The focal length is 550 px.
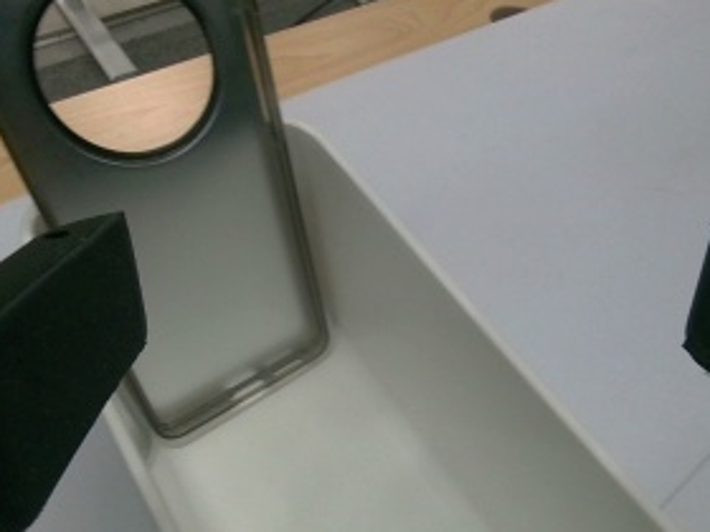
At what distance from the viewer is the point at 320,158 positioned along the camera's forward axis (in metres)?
0.194

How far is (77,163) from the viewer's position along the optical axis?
0.530 feet

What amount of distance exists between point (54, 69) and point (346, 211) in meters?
1.467

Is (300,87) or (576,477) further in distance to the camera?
(300,87)

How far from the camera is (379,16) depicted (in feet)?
1.511

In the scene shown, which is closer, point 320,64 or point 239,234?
point 239,234

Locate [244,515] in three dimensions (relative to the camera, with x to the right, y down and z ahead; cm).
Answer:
(-4.0, 9.2, 20.1)

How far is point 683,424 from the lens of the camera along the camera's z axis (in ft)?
0.769

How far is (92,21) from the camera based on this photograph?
146.1 cm

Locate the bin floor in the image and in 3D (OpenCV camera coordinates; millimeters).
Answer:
[348, 462], at (-2, 77, 215)

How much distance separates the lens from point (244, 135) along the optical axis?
18.8cm

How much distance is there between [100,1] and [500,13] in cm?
135.1

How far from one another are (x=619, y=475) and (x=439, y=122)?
0.870ft

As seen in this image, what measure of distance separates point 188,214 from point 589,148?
26.4 cm

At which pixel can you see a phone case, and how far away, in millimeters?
[211,229], 195 millimeters

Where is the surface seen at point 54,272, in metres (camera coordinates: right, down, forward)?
(-0.037, 0.001, 0.070)

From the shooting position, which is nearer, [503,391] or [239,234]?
[503,391]

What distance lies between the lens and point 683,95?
38.6 centimetres

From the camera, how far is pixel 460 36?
1.356 ft
